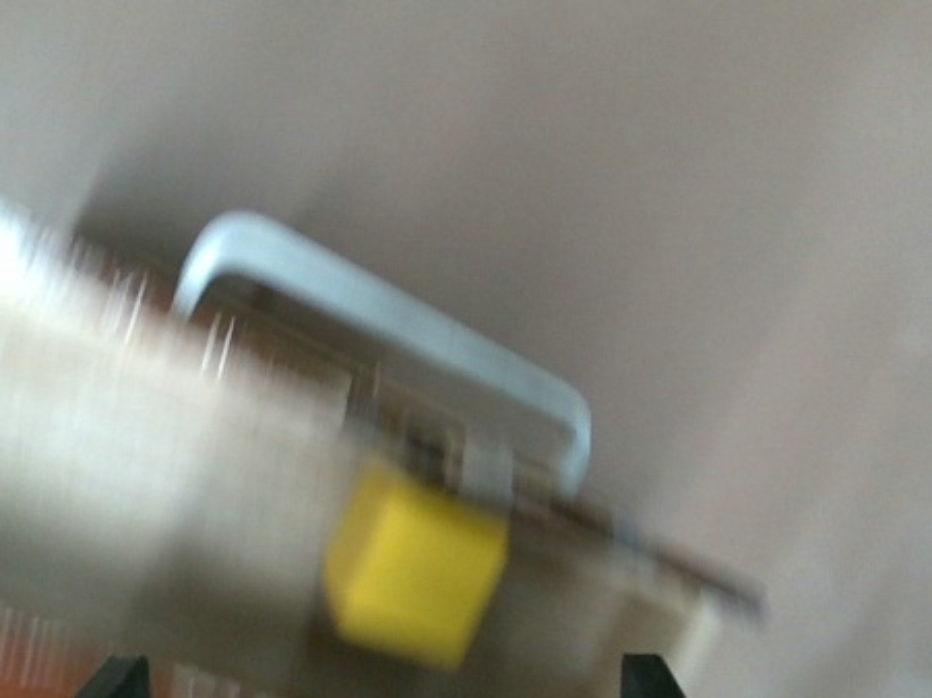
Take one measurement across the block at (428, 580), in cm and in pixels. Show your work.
Physical size ≈ 6.8 cm
Endpoints: (332, 537), (487, 607)
Apparent size = √((487 - 332)² + (607 - 537)²) = 170 px
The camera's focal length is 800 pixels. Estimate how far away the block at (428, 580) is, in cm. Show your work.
Depth = focal length · physical size / apparent size = 800 · 6.8 / 170 = 32.0 cm
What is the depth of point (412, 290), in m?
0.442
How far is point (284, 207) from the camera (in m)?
0.417
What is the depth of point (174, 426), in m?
0.315
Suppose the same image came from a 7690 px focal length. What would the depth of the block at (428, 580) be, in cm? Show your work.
Depth = focal length · physical size / apparent size = 7690 · 6.8 / 170 = 307.6 cm
